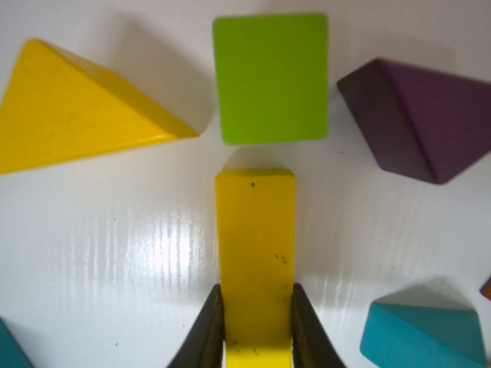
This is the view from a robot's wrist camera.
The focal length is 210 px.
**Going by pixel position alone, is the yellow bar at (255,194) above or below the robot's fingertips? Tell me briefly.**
In the shot, the yellow bar at (255,194) is above the robot's fingertips.

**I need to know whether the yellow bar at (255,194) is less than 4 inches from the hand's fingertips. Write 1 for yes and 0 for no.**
1

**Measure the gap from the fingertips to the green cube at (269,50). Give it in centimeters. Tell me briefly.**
The straight-line distance between the gripper tips and the green cube at (269,50) is 9.2 centimeters.

